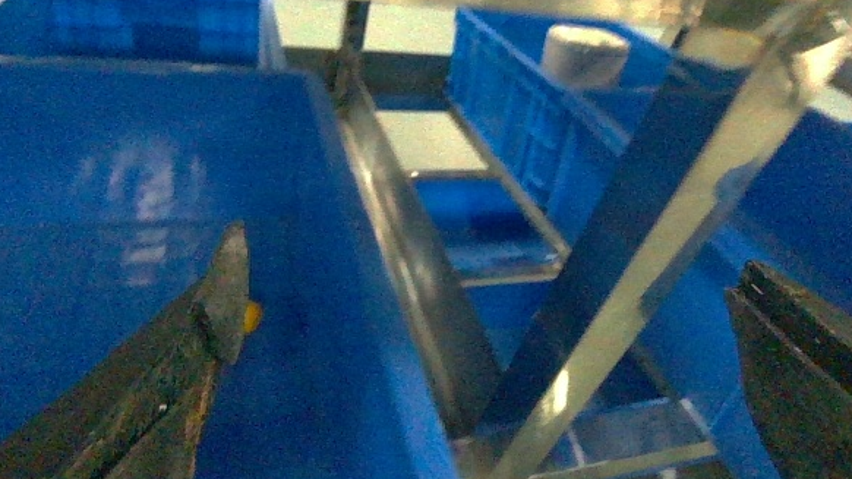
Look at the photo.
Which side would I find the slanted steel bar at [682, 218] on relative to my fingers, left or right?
Right
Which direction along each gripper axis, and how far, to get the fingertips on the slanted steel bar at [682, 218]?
10.4 cm to the right, 8.3 cm down, 13.1 cm forward
